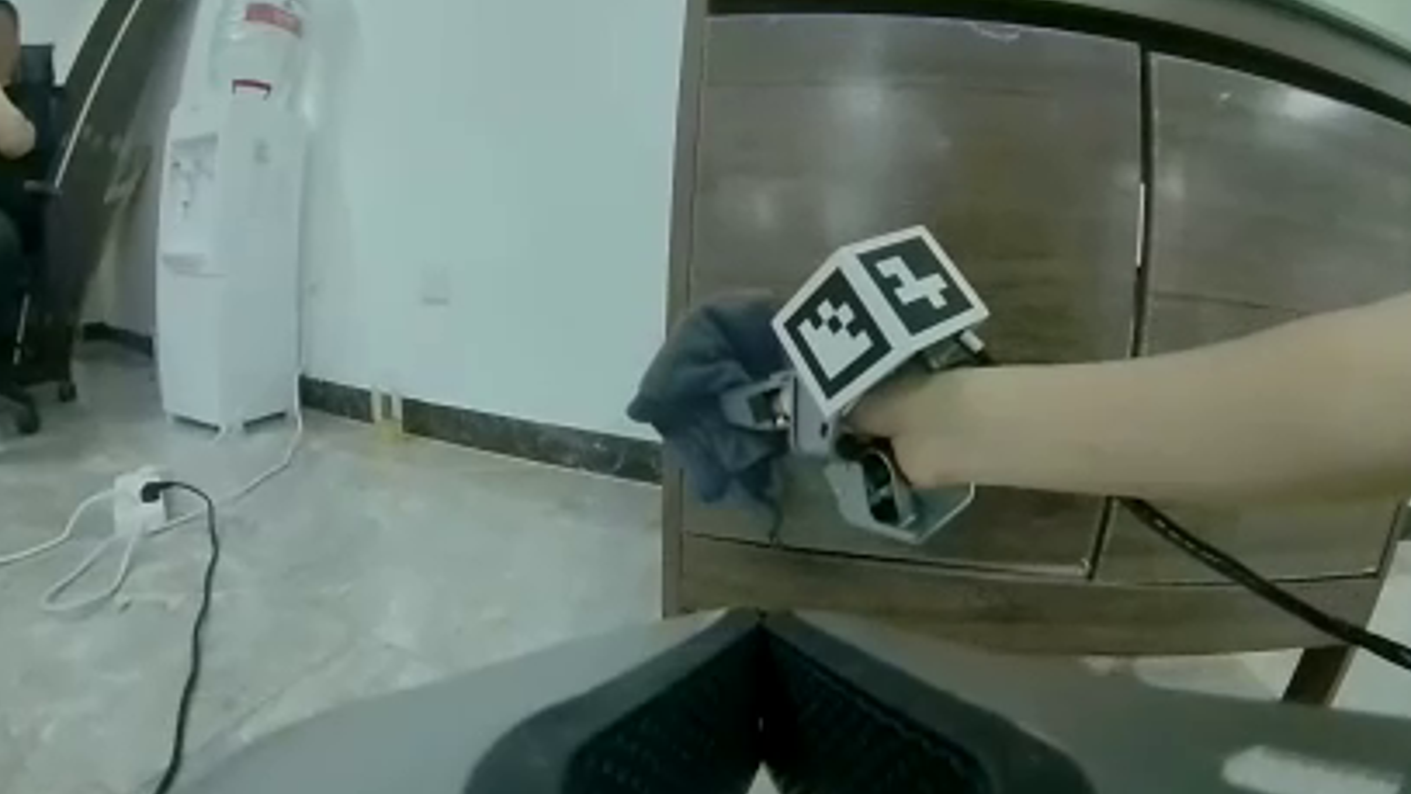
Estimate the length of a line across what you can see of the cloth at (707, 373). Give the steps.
Real size ≈ 14.9 cm
Opposite edges: (707, 303), (707, 501)
Size in pixels = 501 - 303 = 198 px
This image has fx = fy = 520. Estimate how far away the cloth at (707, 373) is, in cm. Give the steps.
Depth = focal length * real size / size in pixels = 520 * 14.9 / 198 = 39.1 cm
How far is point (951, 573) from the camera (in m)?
0.40
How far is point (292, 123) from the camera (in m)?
1.02
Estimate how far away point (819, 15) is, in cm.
36.6
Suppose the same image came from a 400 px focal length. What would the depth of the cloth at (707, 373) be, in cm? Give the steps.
Depth = focal length * real size / size in pixels = 400 * 14.9 / 198 = 30.1 cm
